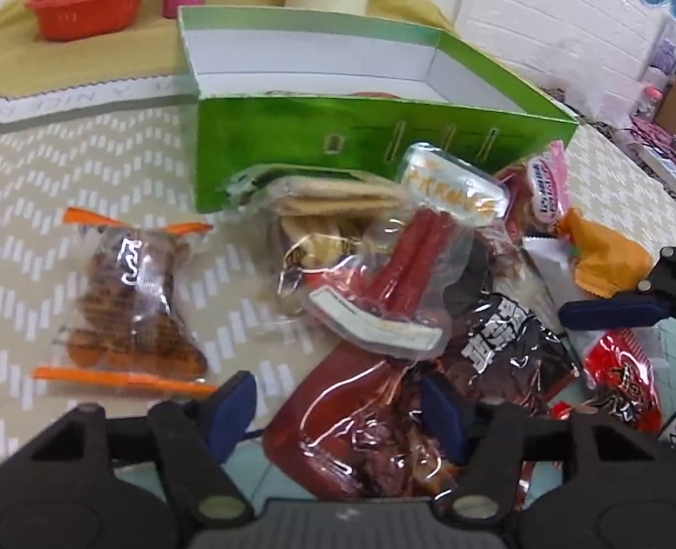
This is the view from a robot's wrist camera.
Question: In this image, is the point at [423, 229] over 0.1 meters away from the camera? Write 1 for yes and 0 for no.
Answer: 1

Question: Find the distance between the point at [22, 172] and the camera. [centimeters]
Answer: The camera is 22.3 centimeters from the point at [22, 172].

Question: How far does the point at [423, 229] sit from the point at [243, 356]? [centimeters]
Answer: Roughly 10.1 centimeters in a straight line.

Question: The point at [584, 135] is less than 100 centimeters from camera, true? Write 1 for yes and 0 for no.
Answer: 1

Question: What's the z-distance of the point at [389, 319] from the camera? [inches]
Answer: The depth is 6.8 inches.

